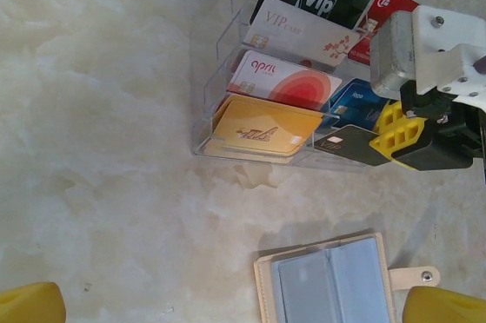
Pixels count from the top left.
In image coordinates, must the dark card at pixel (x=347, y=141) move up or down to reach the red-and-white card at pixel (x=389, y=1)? up
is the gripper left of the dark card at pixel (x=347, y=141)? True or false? True
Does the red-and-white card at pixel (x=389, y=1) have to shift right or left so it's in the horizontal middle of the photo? left
